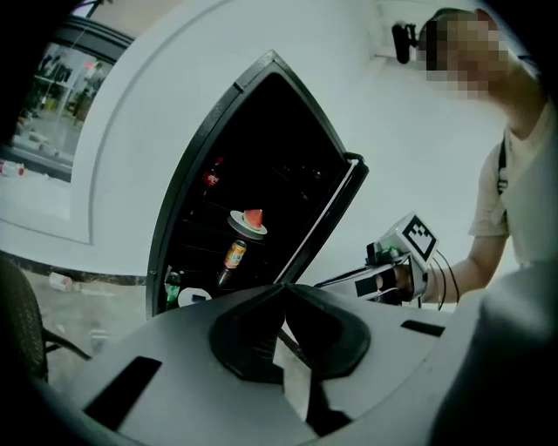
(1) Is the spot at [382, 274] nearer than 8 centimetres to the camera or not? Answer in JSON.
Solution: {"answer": false}
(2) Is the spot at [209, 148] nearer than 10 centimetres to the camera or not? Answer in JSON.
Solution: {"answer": false}
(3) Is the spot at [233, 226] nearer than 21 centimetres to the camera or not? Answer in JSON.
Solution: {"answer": false}
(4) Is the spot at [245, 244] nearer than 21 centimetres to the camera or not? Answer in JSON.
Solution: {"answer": false}
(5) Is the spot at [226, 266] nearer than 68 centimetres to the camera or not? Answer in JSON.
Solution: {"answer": true}
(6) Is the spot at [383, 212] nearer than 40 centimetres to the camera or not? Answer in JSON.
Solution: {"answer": false}
